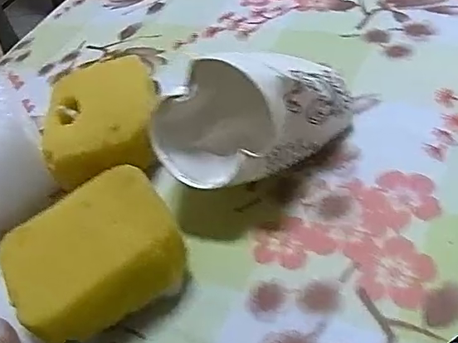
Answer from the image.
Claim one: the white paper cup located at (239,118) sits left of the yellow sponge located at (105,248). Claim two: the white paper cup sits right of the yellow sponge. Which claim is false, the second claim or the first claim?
The first claim

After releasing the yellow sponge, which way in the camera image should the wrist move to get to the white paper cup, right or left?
Right

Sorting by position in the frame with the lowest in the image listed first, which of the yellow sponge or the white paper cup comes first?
The yellow sponge

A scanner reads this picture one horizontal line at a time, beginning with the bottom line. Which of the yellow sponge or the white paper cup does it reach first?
The yellow sponge

